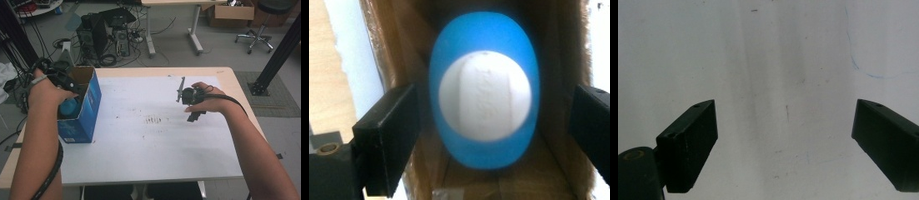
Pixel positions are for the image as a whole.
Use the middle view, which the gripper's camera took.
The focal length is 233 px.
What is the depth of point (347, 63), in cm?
28.8
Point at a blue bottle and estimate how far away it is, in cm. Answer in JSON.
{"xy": [484, 88], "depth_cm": 7.4}
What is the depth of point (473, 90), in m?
0.075
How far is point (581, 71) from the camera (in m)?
0.105
